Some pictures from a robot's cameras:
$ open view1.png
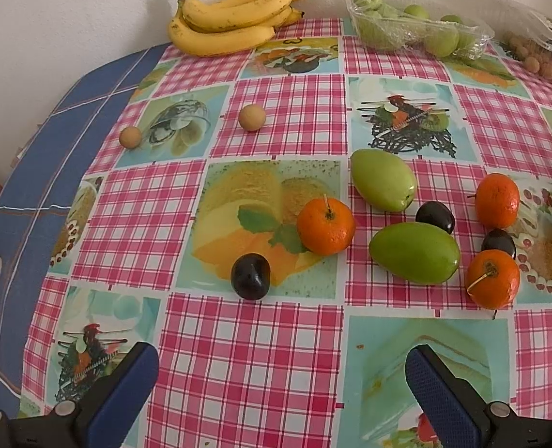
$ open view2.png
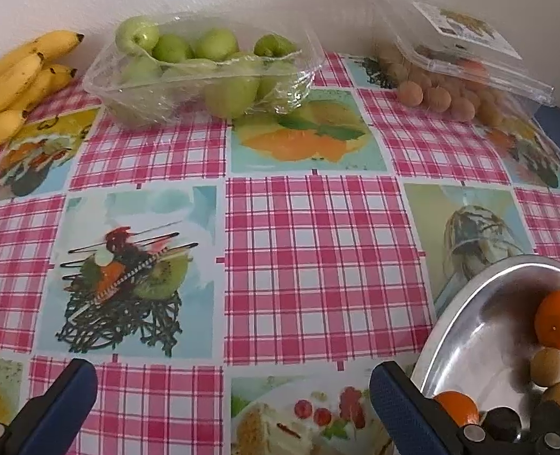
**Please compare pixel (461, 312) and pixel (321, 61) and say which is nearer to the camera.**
pixel (461, 312)

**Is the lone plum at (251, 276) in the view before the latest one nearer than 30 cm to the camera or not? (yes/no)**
yes

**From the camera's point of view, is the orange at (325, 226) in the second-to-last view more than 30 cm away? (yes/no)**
no

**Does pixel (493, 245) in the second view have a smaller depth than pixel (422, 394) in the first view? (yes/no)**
no

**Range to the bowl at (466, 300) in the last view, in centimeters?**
approximately 15.1 cm

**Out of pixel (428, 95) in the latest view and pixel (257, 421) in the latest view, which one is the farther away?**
pixel (428, 95) in the latest view

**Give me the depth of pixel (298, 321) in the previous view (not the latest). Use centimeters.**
approximately 17.8 cm

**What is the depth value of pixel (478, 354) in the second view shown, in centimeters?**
approximately 16.5 cm

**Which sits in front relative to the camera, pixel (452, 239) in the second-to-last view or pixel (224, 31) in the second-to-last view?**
pixel (452, 239) in the second-to-last view

